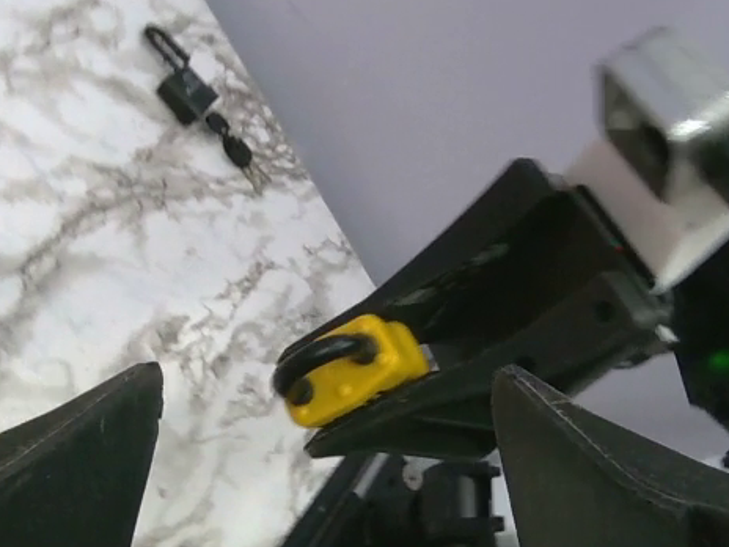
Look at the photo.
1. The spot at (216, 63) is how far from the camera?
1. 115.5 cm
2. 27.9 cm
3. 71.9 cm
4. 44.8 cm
3
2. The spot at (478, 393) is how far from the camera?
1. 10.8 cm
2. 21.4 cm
2
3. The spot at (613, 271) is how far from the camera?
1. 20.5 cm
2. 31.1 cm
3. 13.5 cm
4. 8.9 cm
1
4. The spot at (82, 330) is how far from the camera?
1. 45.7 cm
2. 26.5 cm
1
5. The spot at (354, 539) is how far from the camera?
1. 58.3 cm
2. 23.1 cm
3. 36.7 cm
1
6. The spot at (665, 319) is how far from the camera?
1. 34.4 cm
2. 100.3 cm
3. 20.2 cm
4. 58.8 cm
3
